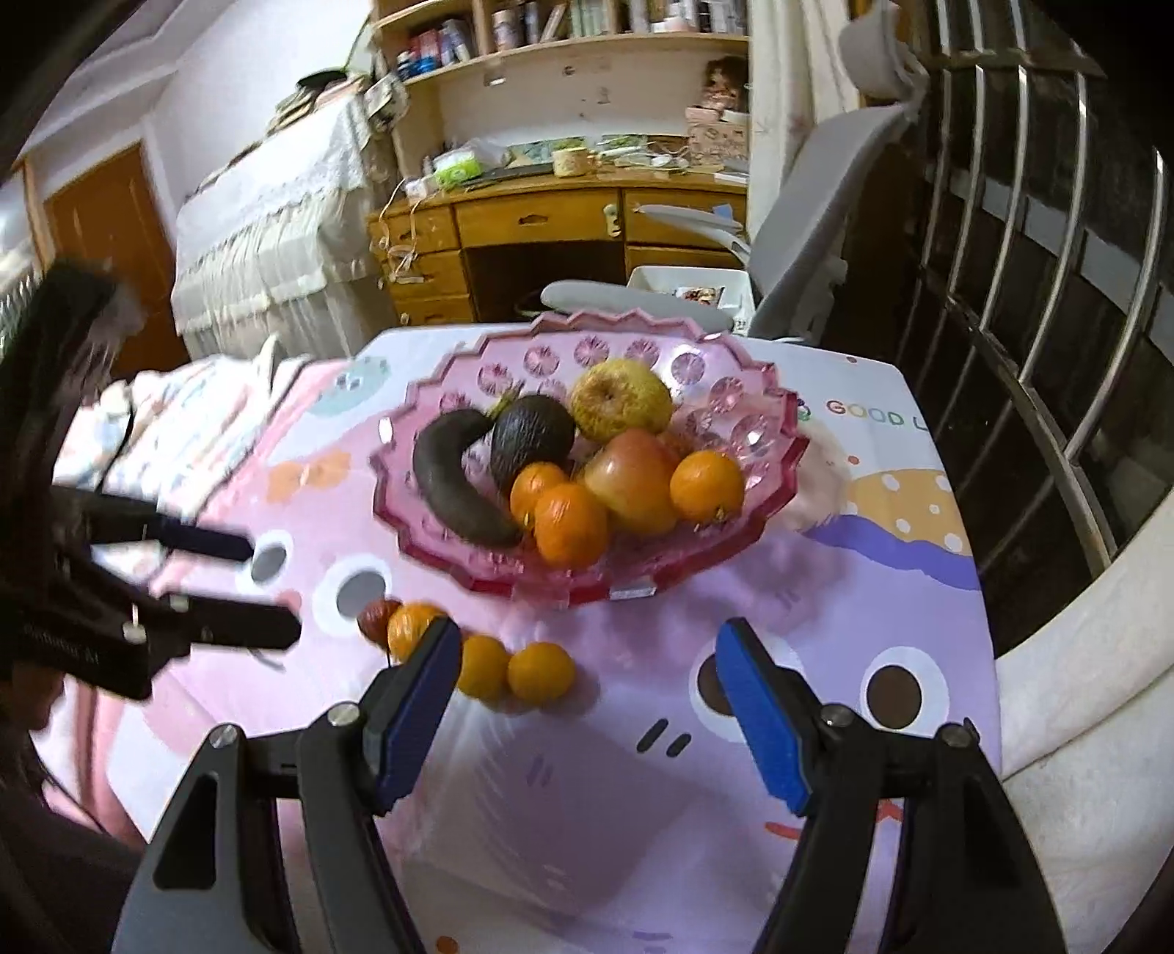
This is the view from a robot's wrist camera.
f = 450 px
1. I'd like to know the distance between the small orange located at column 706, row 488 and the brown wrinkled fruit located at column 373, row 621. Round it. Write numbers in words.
eight inches
